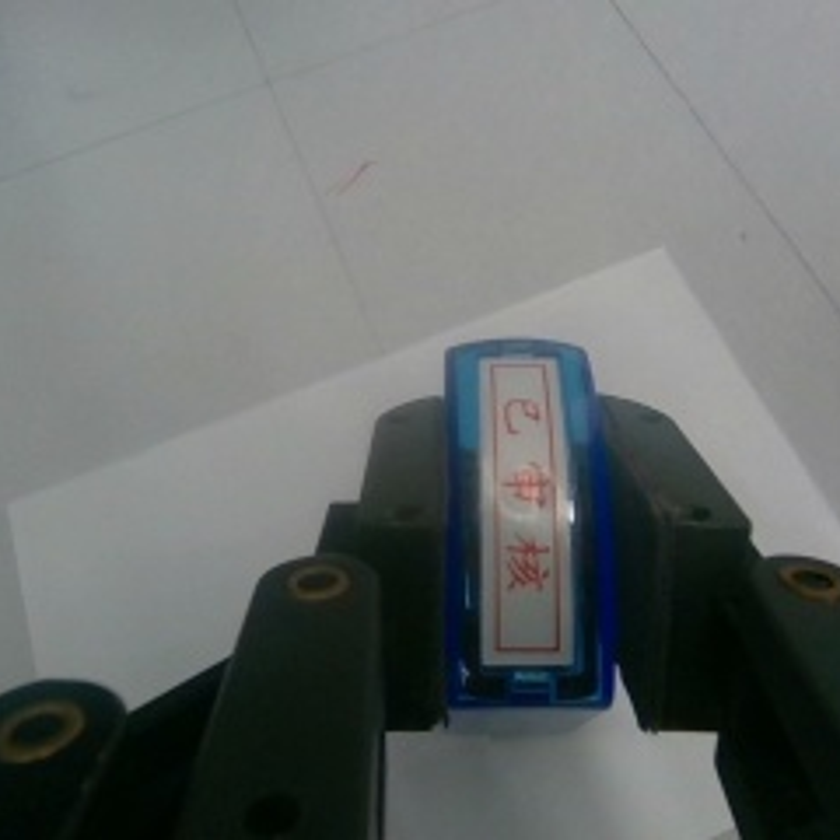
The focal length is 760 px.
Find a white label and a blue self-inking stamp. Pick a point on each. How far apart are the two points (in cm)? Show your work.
White label: pixel (526, 456), depth ≈ 8.3 cm
Blue self-inking stamp: pixel (530, 575), depth ≈ 8.1 cm
Gap in the image plane ≈ 1.3 cm
Depth gap = 8.3 − 8.1 = 0.2 cm
Straight-line distance = √(gap in the image plane² + depth gap²) = √(1.3² + 0.2²) = 1.3 cm
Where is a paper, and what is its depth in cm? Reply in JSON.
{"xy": [148, 540], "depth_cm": 15.1}
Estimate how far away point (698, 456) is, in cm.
8.7
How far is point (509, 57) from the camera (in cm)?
19.4
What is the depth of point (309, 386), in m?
0.161
